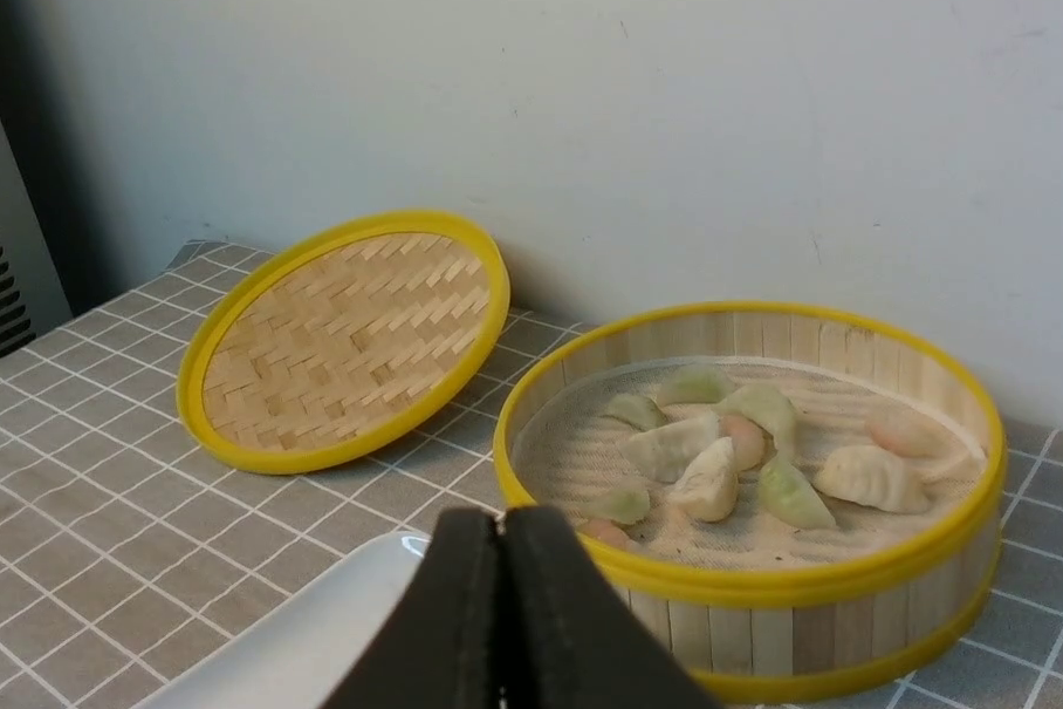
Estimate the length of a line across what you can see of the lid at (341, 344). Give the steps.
Actual span ~ 21.9 cm
Edges: (185, 422), (503, 264)
Span in pixels = sqrt((503 - 185)**2 + (422 - 264)**2) = 355 px
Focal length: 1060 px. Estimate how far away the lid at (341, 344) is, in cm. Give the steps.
Distance = focal length * actual span / span in pixels = 1060 * 21.9 / 355 = 65.4 cm
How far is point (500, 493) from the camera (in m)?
0.558
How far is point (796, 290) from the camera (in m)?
0.653
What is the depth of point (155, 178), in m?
1.051
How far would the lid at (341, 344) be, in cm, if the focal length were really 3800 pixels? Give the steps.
Distance = focal length * actual span / span in pixels = 3800 * 21.9 / 355 = 234.4 cm
